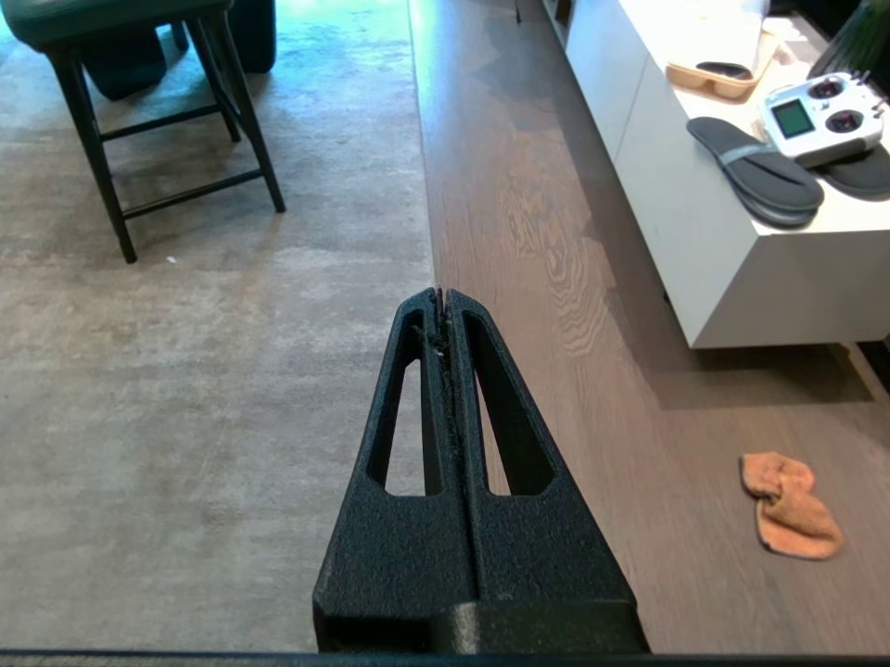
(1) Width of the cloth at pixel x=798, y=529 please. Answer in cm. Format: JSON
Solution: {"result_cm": 10.6}
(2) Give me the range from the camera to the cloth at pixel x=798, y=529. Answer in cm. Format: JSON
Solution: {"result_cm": 102.6}
